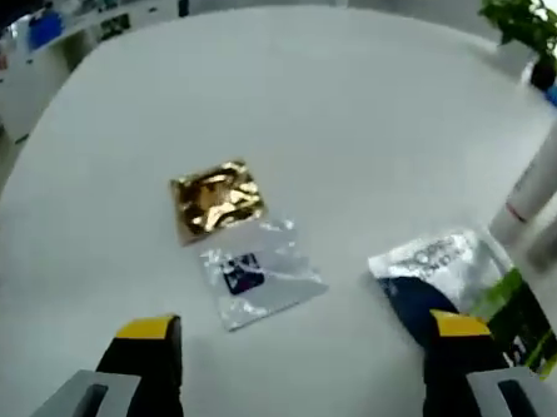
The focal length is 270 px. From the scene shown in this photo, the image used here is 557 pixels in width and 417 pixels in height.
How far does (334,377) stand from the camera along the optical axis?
0.386 ft

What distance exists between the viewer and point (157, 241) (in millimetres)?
170

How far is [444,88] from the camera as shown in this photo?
340 mm

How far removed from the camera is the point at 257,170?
0.210 meters

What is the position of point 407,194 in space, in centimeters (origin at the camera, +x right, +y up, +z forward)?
(10.3, 1.1, 19.5)

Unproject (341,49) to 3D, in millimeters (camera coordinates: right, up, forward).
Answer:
(110, 289, 411)

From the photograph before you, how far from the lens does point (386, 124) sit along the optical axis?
0.839 ft

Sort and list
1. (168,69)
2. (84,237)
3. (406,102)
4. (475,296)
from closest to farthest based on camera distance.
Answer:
(475,296), (84,237), (406,102), (168,69)

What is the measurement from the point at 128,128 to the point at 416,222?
30.0 centimetres

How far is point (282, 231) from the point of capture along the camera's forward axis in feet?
0.577

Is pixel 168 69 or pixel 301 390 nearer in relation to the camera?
pixel 301 390

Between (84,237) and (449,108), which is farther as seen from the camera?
(449,108)

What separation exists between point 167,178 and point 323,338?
0.168 meters

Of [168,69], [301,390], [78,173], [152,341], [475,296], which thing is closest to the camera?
[152,341]

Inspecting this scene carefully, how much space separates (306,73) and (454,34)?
3.359ft

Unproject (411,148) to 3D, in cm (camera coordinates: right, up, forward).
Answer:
(12.9, 5.9, 23.2)

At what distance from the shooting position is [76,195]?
195 mm

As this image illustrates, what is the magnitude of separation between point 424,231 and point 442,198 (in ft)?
0.143

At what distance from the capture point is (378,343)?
0.128m

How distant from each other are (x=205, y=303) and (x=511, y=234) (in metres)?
0.234

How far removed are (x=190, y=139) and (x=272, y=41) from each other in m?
0.317

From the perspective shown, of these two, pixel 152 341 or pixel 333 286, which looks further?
pixel 333 286

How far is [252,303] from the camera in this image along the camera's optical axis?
0.145 m
